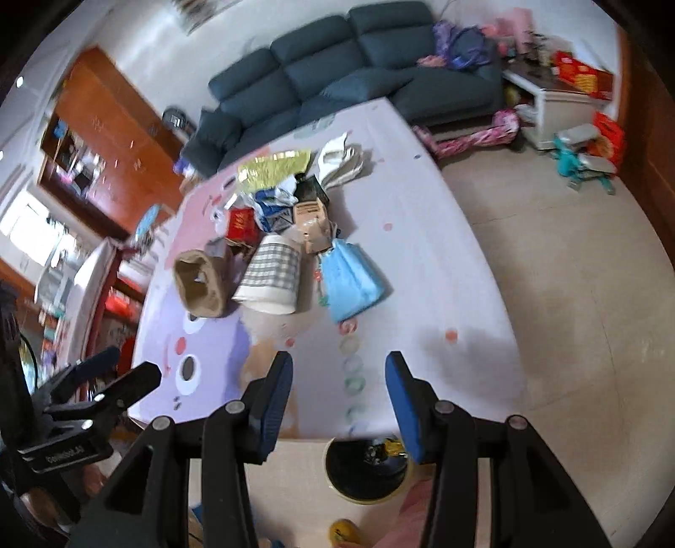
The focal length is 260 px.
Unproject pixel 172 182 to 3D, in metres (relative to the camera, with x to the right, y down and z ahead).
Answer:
(-1.600, -1.041, 1.948)

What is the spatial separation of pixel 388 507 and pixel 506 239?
1094mm

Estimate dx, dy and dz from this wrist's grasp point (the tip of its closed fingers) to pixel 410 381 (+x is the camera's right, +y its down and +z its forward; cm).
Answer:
(2.7, -0.1, -3.4)

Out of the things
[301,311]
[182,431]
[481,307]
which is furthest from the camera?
[301,311]

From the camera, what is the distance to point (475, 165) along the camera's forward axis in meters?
1.109

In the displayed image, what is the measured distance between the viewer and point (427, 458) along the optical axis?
0.065m

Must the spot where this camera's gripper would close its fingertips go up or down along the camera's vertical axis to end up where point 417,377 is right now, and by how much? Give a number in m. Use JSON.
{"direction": "down", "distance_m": 0.040}

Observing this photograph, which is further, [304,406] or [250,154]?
[250,154]

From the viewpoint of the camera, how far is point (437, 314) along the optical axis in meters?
0.232

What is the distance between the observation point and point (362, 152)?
1.311ft

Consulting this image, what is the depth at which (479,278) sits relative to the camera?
0.231 metres

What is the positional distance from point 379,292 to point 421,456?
0.187 meters

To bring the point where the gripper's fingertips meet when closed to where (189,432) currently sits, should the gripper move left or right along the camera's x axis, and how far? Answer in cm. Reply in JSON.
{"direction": "left", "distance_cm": 5.2}

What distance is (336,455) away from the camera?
2.015 ft

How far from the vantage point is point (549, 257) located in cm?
77.3

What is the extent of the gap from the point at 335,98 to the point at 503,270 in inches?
47.01

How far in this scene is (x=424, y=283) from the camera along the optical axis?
252mm

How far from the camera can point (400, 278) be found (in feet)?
0.869

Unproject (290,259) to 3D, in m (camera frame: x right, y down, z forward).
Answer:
(-0.055, -0.036, 0.288)

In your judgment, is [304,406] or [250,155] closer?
[304,406]

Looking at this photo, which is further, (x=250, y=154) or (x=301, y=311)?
(x=250, y=154)

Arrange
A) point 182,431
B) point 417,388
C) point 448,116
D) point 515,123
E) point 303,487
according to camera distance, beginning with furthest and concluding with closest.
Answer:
point 448,116, point 515,123, point 303,487, point 417,388, point 182,431

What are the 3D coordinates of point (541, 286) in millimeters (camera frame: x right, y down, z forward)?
(758, -19, 747)

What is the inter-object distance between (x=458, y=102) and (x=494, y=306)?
1376 mm

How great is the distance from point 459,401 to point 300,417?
152 millimetres

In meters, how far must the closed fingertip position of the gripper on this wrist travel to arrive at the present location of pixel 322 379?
0.129
